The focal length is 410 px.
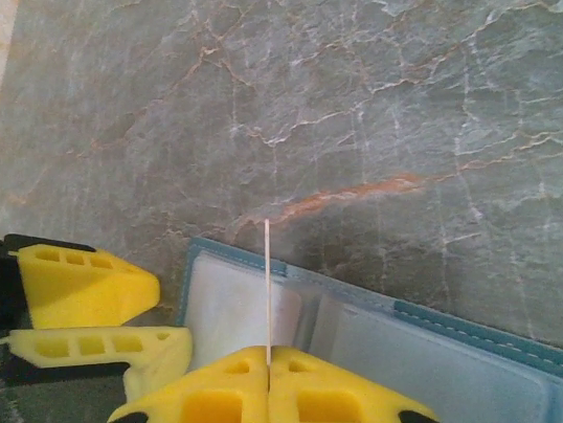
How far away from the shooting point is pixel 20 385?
107 millimetres

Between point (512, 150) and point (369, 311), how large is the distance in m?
0.059

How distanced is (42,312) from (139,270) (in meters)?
0.044

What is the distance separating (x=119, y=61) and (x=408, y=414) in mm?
277

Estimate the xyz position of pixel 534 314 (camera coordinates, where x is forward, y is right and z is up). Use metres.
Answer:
(0.096, 0.059, -0.024)

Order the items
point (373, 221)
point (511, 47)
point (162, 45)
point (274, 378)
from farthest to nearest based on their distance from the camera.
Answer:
1. point (162, 45)
2. point (373, 221)
3. point (511, 47)
4. point (274, 378)

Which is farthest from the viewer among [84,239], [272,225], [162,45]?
[84,239]

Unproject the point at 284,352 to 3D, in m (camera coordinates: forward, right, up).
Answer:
(0.086, 0.001, -0.030)

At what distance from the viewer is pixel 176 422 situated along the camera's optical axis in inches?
2.45

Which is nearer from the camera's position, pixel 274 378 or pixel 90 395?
pixel 274 378

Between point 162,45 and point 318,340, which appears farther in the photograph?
point 162,45

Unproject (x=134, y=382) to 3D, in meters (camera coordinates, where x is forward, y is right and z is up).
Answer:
(0.126, -0.046, -0.053)

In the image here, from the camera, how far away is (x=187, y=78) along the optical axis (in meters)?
0.210

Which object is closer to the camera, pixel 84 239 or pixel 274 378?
pixel 274 378

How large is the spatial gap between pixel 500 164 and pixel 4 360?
14.5 centimetres

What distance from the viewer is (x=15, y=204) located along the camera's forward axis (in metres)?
0.394

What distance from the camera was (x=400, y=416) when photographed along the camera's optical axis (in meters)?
0.063

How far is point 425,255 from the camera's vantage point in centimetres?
11.5

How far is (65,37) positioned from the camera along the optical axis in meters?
0.357

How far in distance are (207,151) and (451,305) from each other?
0.125 meters

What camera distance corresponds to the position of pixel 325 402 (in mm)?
72

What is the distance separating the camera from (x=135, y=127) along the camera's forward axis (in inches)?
9.54

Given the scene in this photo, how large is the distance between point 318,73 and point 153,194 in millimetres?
114
